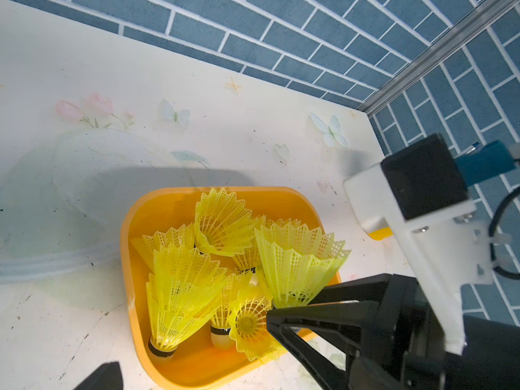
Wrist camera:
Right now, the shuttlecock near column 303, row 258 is four inches from the gripper tips.
